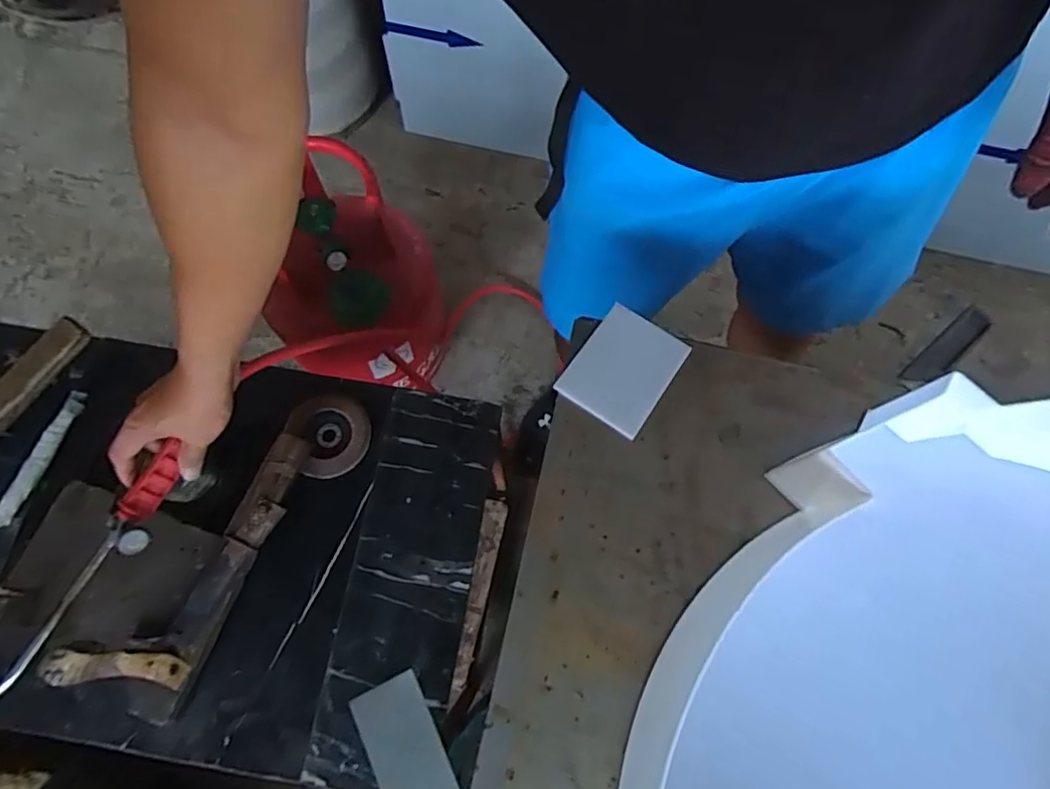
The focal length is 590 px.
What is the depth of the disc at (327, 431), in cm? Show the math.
Endpoints: (283, 432), (372, 432)
Real size ≈ 10.1 cm
Size in pixels = 372 − 283 = 89 px
Distance = focal length × real size / size in pixels = 590 × 10.1 / 89 = 67.0 cm
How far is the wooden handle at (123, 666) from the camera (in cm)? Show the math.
Endpoints: (37, 668), (190, 673)
Real size ≈ 13.6 cm
Size in pixels = √((190 − 37)² + (673 − 668)²) = 153 px
Distance = focal length × real size / size in pixels = 590 × 13.6 / 153 = 52.4 cm
